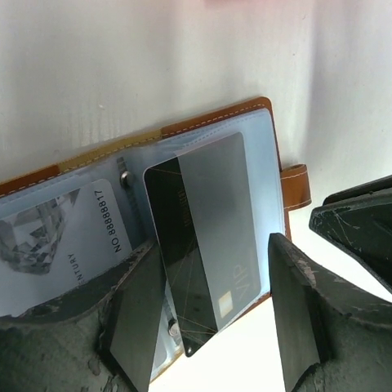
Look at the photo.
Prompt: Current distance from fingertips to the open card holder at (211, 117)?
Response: 54 millimeters

